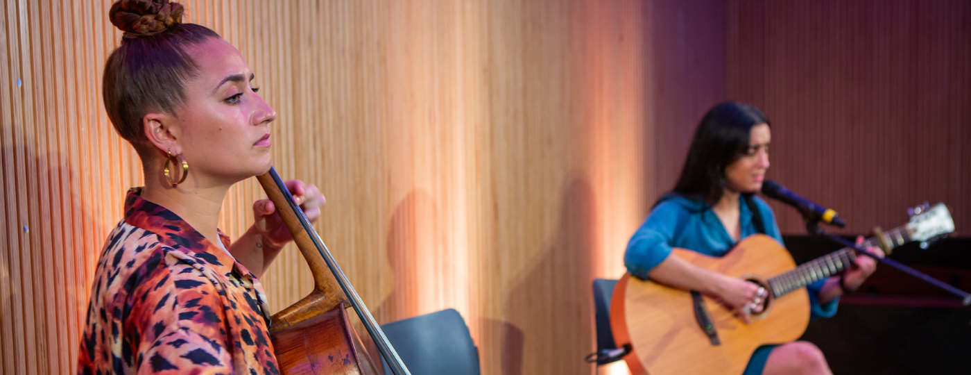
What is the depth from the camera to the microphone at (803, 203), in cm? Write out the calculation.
Edges: (762, 185), (844, 226)
Real size across the view ≈ 38.0 cm
Apparent size = sqrt((844 - 762)^2 + (226 - 185)^2) = 92 px
Focal length ≈ 660 px
Distance from the camera = focal length * real size / apparent size = 660 * 38.0 / 92 = 272.6 cm
